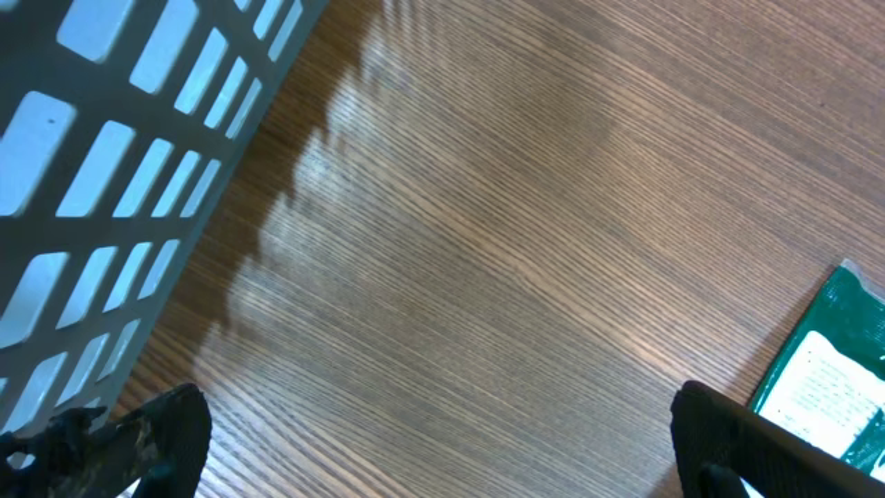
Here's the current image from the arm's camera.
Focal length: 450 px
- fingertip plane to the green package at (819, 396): 4.2 in
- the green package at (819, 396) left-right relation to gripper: right
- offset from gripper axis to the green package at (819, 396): 7.9 in to the right; 4.0 in down
